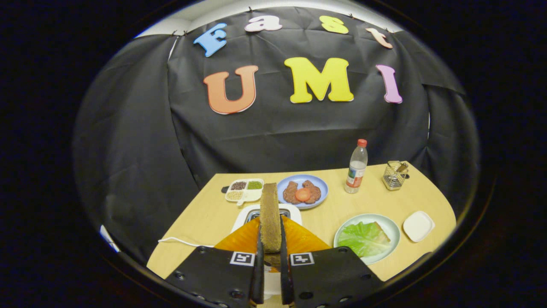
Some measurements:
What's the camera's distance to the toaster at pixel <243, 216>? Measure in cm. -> 23.0 centimeters
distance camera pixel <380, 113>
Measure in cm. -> 60.7 centimeters
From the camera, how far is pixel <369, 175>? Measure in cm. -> 55.9 centimeters
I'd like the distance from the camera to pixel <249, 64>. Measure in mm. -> 550 millimeters
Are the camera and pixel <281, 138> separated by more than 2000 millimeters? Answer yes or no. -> no
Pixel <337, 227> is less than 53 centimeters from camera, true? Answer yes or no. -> yes
